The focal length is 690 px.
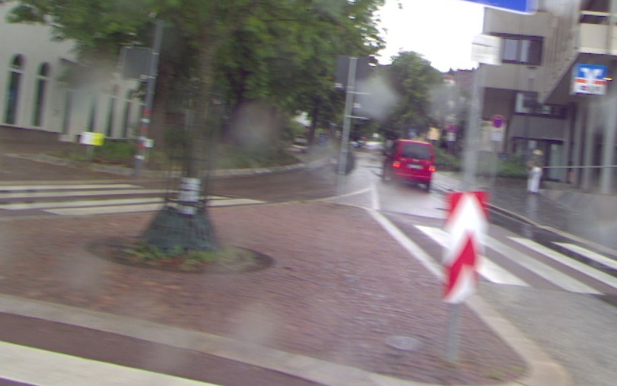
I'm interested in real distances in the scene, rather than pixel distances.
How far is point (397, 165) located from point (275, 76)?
6.04m

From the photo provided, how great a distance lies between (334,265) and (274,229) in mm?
2789

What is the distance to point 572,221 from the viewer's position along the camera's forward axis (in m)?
18.8

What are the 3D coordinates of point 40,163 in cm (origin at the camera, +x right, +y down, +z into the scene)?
(-662, -74, 1854)

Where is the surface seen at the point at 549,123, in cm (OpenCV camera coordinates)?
(1599, -440, 4382)

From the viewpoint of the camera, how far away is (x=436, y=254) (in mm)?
10535

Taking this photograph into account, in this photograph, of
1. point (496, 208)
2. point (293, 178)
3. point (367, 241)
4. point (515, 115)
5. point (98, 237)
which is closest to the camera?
point (98, 237)

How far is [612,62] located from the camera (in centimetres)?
2496

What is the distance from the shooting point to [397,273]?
334 inches

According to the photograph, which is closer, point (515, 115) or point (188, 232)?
point (188, 232)

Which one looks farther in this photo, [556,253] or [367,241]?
[556,253]

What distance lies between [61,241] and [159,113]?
15255 millimetres

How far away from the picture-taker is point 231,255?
26.2ft

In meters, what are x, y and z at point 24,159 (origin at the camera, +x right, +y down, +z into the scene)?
(-7.14, -0.86, 18.93)

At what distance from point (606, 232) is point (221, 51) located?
1210 cm

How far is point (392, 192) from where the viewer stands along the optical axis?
23.7m

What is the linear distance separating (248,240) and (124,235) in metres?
1.62

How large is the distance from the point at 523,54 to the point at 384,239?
41.6m

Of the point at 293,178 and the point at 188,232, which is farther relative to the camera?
the point at 293,178

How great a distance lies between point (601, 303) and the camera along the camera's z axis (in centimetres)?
807

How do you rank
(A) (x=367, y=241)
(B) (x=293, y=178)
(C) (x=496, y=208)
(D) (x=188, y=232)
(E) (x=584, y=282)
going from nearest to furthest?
(D) (x=188, y=232), (E) (x=584, y=282), (A) (x=367, y=241), (C) (x=496, y=208), (B) (x=293, y=178)

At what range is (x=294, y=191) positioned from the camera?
64.4ft

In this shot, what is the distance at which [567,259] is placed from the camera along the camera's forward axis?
1191cm
